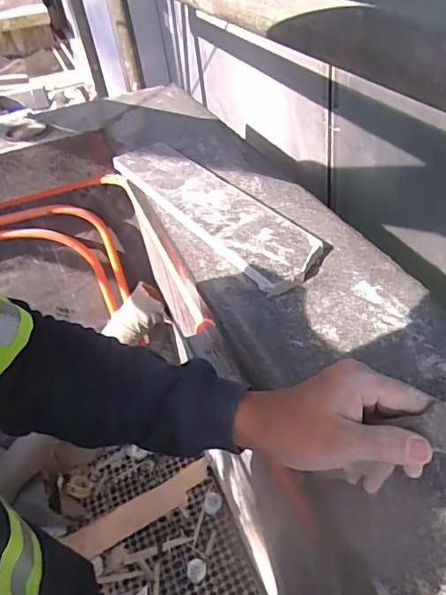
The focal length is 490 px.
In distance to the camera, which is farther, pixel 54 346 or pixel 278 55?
pixel 278 55

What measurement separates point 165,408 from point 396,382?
17.3 cm

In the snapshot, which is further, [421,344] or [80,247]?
[80,247]

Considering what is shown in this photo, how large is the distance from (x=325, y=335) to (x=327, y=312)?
0.109 ft

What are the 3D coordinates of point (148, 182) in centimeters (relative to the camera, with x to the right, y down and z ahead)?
(-11.4, -17.7, 74.5)

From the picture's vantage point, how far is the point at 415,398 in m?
0.34

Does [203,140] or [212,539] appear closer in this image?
[203,140]

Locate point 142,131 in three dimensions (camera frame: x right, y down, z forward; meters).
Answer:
(-0.163, -0.340, 0.987)

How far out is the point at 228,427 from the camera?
1.234ft

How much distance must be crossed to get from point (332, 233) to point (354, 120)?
38.0 centimetres

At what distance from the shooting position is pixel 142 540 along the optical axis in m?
1.46

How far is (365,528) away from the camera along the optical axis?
1.137ft

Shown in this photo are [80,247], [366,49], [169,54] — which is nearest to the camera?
[366,49]

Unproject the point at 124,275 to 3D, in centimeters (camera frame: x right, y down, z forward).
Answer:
(-25.4, -5.8, 127.2)

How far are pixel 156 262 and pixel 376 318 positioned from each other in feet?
2.62

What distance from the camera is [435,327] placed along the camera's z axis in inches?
19.01

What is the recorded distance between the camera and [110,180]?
106.8cm

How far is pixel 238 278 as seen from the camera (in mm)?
580

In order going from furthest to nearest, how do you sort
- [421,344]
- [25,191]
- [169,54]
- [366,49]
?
[169,54] → [25,191] → [421,344] → [366,49]

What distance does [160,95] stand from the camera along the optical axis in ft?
3.61

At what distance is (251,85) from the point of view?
4.119 feet

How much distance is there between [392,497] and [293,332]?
18.4cm

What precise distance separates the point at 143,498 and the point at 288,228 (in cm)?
121.9
